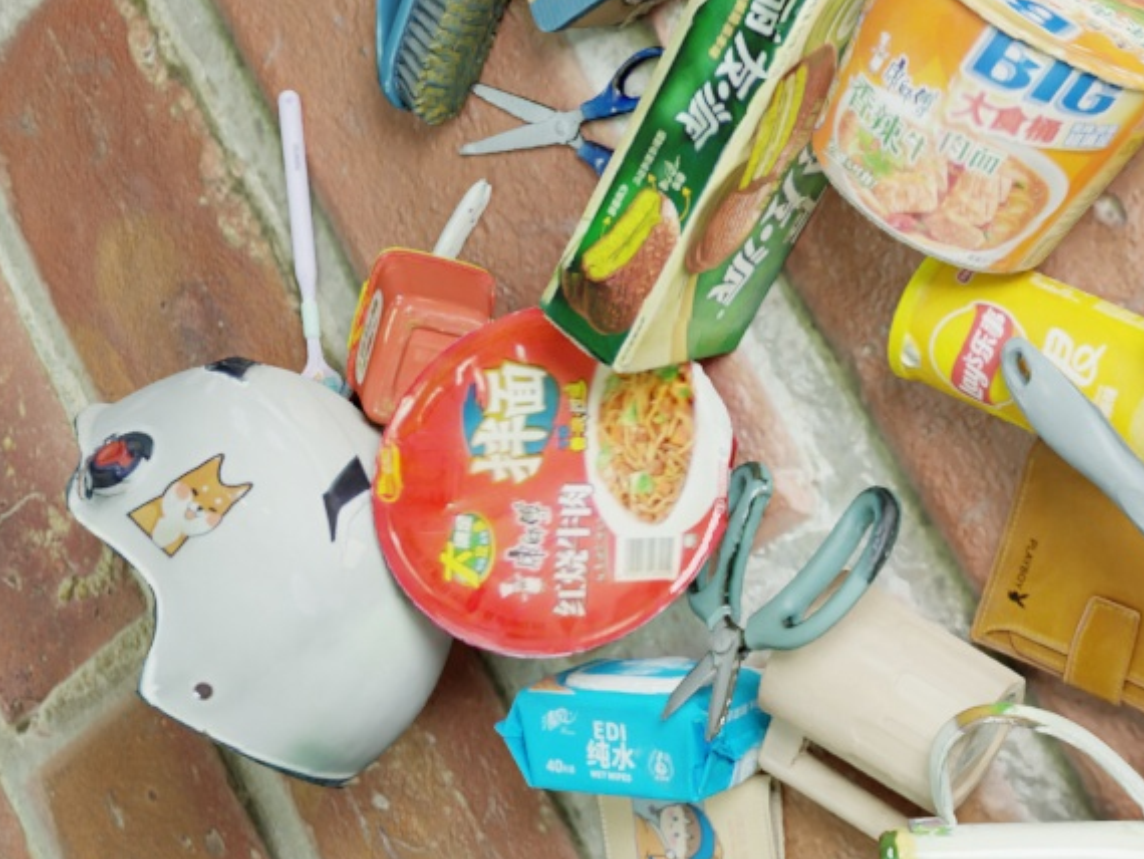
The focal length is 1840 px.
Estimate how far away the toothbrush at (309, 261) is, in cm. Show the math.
Opposite edges: (279, 93), (324, 385)
True size across the view: about 18.2 cm
Size in pixels = sqrt((324 - 279)^2 + (385 - 93)^2) = 295 px
Depth = focal length * true size / size in pixels = 1840 * 18.2 / 295 = 113.5 cm
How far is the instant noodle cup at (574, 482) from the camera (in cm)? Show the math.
Opposite edges: (373, 482), (729, 482)
True size across the view: about 18.9 cm
Size in pixels = 729 - 373 = 356 px
Depth = focal length * true size / size in pixels = 1840 * 18.9 / 356 = 97.7 cm
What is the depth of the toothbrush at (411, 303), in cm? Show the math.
Opposite edges: (486, 180), (376, 425)
True size across the view: about 16.0 cm
Size in pixels = sqrt((486 - 376)^2 + (425 - 180)^2) = 269 px
Depth = focal length * true size / size in pixels = 1840 * 16.0 / 269 = 109.4 cm
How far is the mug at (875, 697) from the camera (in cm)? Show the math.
Opposite edges: (769, 652), (978, 782)
True size across the view: about 12.2 cm
Size in pixels = sqrt((978 - 769)^2 + (782 - 652)^2) = 246 px
Depth = focal length * true size / size in pixels = 1840 * 12.2 / 246 = 91.3 cm
